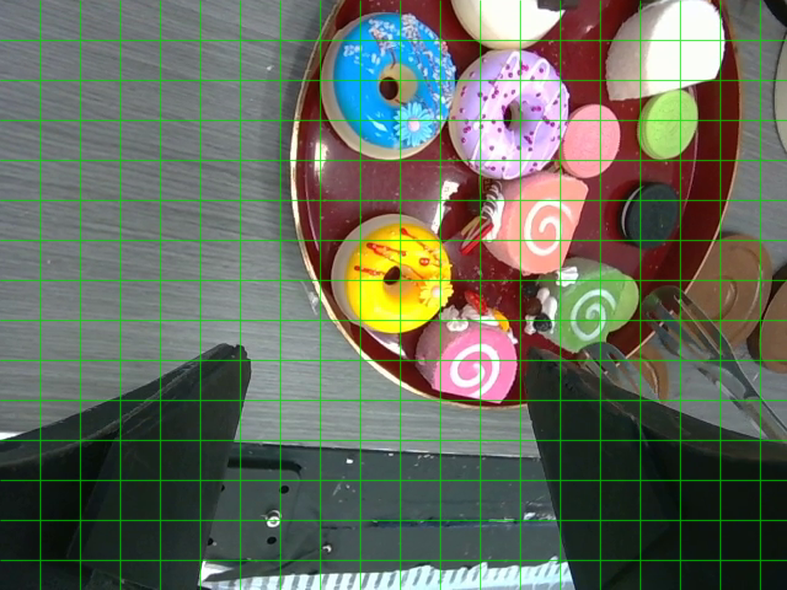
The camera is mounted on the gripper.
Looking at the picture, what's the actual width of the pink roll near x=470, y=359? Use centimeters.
approx. 6.3 centimetres
